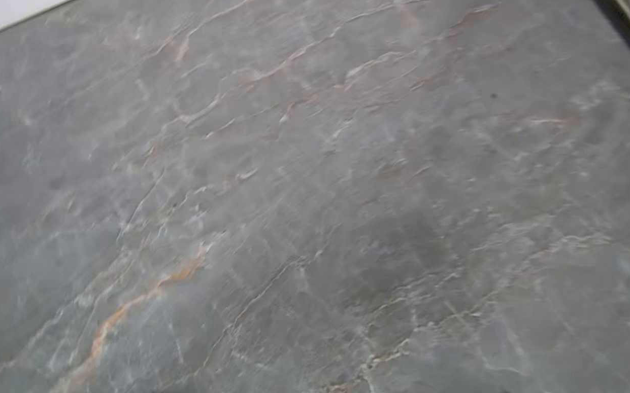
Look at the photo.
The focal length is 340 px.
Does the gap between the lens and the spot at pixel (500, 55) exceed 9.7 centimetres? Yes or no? Yes
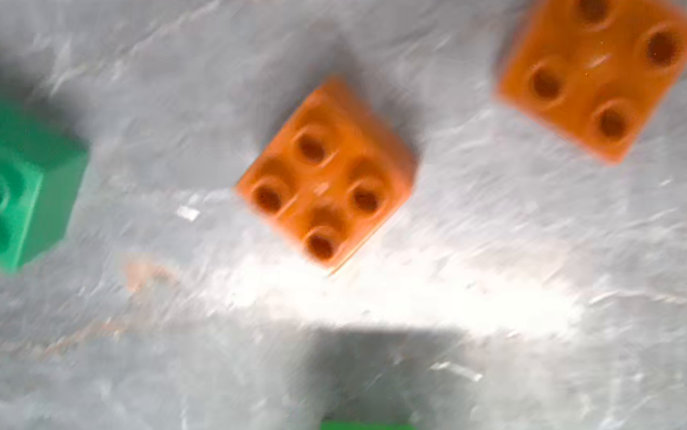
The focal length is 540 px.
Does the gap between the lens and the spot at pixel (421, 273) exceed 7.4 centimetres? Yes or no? Yes
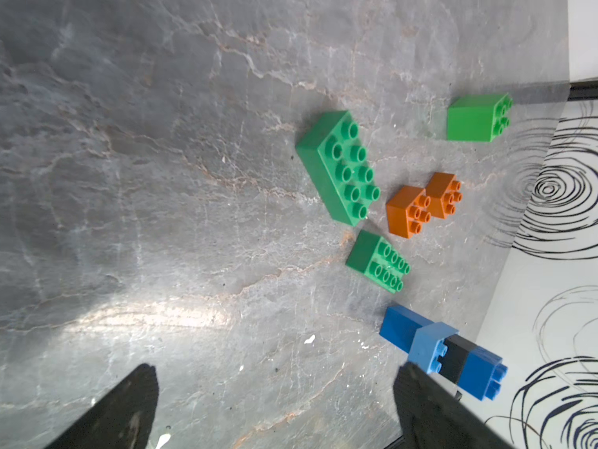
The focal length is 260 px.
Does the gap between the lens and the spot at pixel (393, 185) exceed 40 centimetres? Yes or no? No
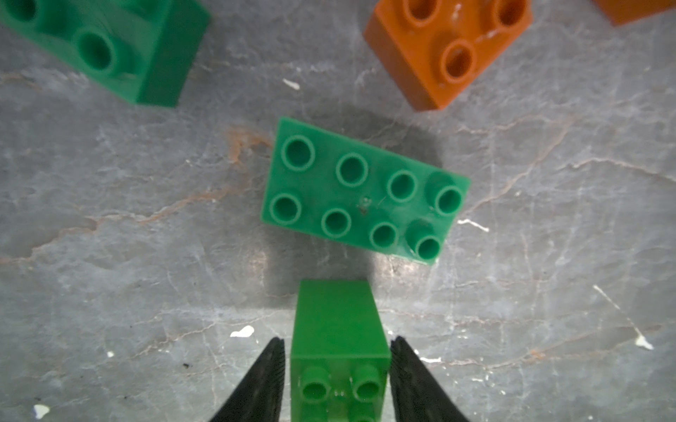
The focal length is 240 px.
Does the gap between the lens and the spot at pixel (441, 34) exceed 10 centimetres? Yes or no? No
